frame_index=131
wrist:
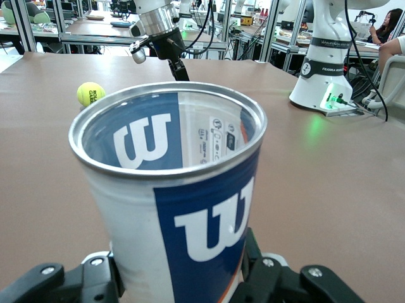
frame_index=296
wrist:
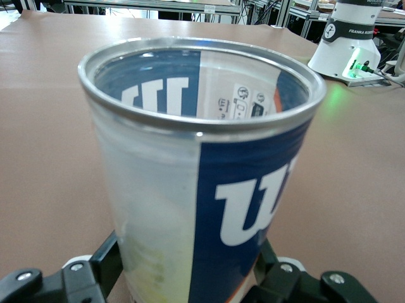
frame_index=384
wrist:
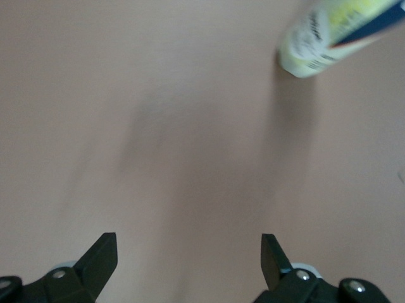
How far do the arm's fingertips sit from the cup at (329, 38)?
The gap is 27.4 centimetres.
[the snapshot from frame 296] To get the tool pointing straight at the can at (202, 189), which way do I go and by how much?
Jog 1.0 centimetres to the right and 5.8 centimetres up.
